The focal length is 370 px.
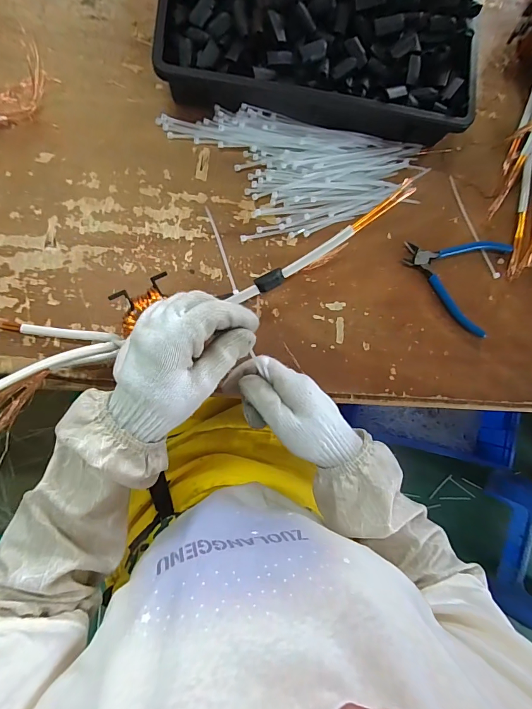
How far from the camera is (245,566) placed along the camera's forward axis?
9.79 inches

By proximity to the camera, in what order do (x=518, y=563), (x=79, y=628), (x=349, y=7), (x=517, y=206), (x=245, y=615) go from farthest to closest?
(x=518, y=563) → (x=517, y=206) → (x=349, y=7) → (x=79, y=628) → (x=245, y=615)

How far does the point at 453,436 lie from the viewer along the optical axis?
1.210m

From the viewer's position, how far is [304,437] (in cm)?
32.4

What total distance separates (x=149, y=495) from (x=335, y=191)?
449mm

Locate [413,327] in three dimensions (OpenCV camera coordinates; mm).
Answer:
(188, -34, 466)

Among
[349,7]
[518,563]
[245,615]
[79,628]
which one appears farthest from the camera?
[518,563]

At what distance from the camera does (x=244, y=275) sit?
0.443 metres

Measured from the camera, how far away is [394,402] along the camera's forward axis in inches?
18.46

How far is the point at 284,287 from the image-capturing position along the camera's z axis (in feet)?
1.476

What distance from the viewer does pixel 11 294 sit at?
0.406m

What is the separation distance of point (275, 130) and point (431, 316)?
11.87 inches

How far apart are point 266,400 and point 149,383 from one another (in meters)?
0.112

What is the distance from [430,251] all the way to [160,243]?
336mm

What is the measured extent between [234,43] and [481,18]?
0.373 meters

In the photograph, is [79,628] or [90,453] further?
[79,628]

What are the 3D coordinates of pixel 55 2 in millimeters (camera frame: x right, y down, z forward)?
(-253, -422, 440)

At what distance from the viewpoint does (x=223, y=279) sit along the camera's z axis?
44.0cm

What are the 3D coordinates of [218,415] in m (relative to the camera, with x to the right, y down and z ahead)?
(-0.070, 0.089, 0.537)

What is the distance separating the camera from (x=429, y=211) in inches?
19.07

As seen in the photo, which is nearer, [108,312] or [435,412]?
[108,312]

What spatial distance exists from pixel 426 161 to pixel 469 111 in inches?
2.74
